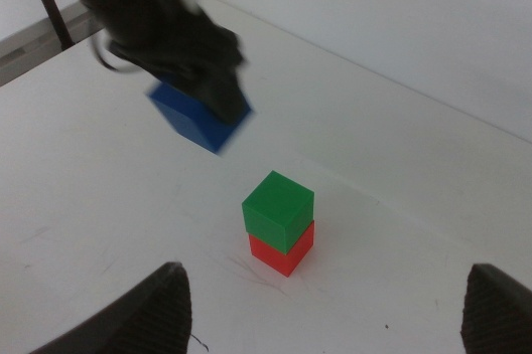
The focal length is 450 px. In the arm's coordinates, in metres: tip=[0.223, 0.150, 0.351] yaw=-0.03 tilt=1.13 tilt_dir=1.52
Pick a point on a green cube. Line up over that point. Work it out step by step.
Green cube: at (279, 203)
Where the gripper would land: below the picture
Gap right in the picture: about -0.024 m
Gap up in the picture: about 0.220 m
Picture right, in the arm's axes = (cos(yaw), sin(yaw)) = (cos(-0.03), sin(-0.03)) = (1.000, -0.030)
Picture up, in the arm's axes = (-sin(yaw), cos(yaw)) = (0.030, 1.000)
Move = gap right * picture right + gap up * picture up = -0.024 * (1.000, -0.030) + 0.220 * (0.030, 1.000) = (-0.017, 0.221) m
New position = tip + move = (0.223, 0.150) + (-0.017, 0.221) = (0.206, 0.371) m
Length of the move = sqrt((-0.017)^2 + 0.221^2) = 0.222 m
Lined up before moving (within 0.02 m)? 0.222 >= 0.02, so no
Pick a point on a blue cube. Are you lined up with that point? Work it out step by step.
Blue cube: at (196, 124)
Where the gripper would land: below the picture
Gap right in the picture: about -0.080 m
Gap up in the picture: about 0.191 m
Picture right, in the arm's axes = (cos(yaw), sin(yaw)) = (cos(-0.03), sin(-0.03)) = (1.000, -0.030)
Picture up, in the arm's axes = (-sin(yaw), cos(yaw)) = (0.030, 1.000)
Move = gap right * picture right + gap up * picture up = -0.080 * (1.000, -0.030) + 0.191 * (0.030, 1.000) = (-0.074, 0.193) m
New position = tip + move = (0.223, 0.150) + (-0.074, 0.193) = (0.149, 0.343) m
Length of the move = sqrt((-0.074)^2 + 0.193^2) = 0.207 m
Lined up (within 0.02 m)? 0.207 >= 0.02, so no
